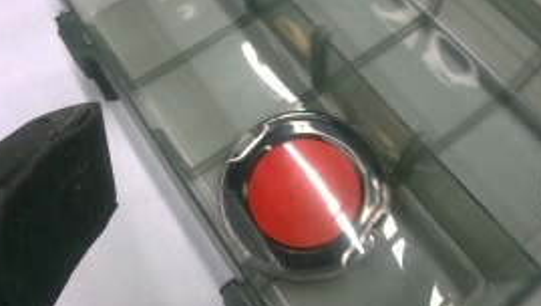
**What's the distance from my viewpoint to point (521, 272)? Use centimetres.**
12.1

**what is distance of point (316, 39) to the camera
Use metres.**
0.150

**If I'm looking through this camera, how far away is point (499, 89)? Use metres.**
0.172

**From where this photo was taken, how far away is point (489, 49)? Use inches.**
6.7

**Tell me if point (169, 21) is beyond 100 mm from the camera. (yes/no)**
yes

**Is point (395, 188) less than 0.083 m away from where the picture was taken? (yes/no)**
no

